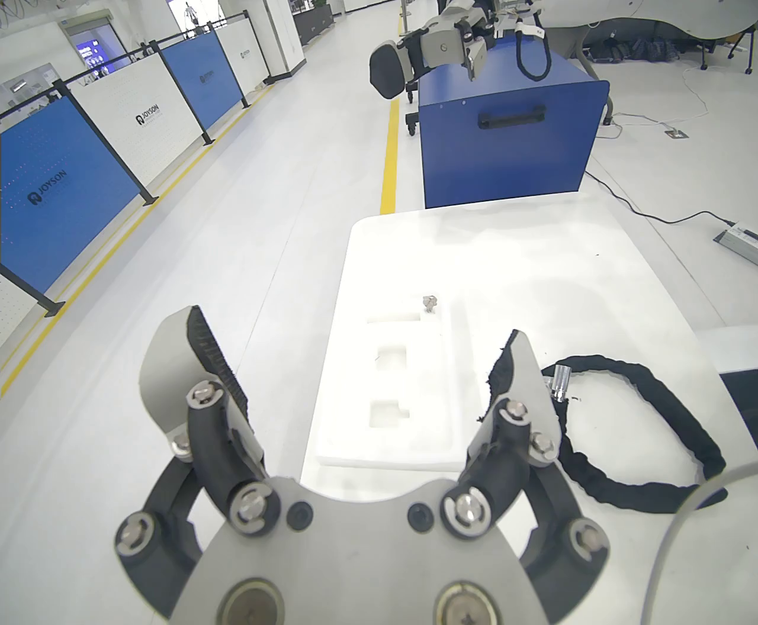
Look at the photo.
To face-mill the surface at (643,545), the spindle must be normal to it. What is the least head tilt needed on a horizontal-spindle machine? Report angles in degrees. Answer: 90°.
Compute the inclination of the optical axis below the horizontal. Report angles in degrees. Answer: 49°.
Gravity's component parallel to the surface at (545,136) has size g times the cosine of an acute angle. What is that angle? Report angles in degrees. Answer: 0°.
